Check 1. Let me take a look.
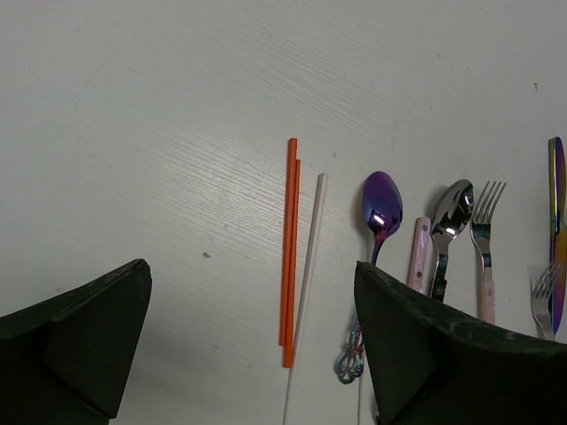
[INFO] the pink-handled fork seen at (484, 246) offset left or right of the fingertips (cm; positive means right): 23
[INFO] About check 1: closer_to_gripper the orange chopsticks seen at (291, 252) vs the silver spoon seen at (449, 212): orange chopsticks
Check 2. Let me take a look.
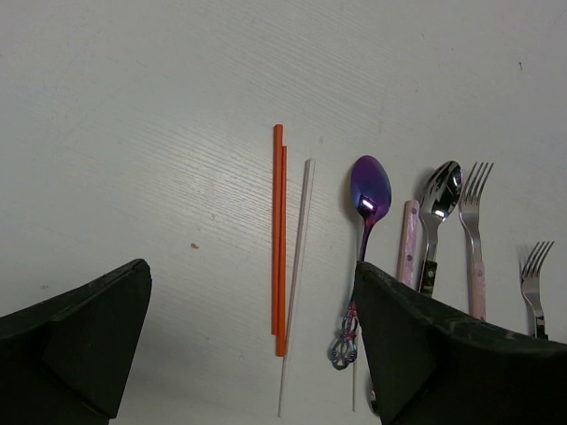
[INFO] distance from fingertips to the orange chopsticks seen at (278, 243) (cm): 18
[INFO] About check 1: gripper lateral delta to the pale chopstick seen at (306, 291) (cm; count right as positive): 4
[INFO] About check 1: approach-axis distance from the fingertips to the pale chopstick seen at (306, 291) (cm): 9
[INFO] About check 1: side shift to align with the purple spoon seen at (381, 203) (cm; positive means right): 11
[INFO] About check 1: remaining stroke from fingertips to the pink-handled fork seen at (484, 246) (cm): 14
